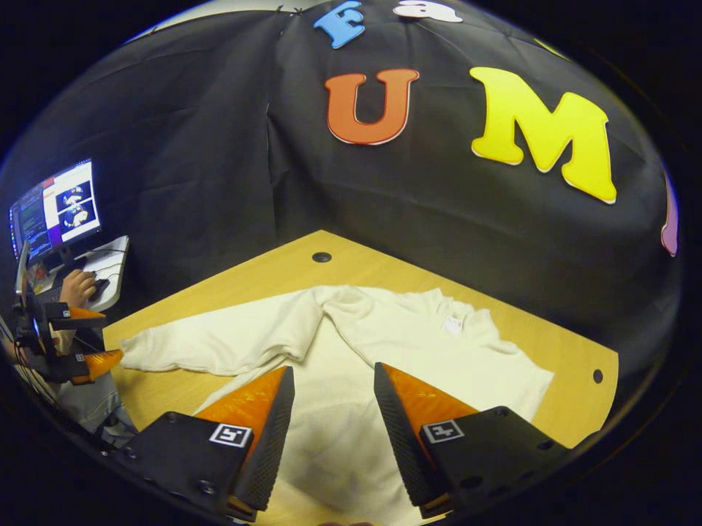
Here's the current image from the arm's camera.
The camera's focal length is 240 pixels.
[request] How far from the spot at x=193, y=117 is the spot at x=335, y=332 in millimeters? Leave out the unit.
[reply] 966
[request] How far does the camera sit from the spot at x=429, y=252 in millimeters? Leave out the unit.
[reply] 610
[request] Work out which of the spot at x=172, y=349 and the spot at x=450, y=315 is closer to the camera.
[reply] spot at x=172, y=349
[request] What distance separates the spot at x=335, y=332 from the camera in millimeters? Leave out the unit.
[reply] 423
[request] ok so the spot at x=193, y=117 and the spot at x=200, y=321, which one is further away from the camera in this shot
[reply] spot at x=193, y=117
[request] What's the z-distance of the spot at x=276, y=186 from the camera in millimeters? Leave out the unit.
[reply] 871
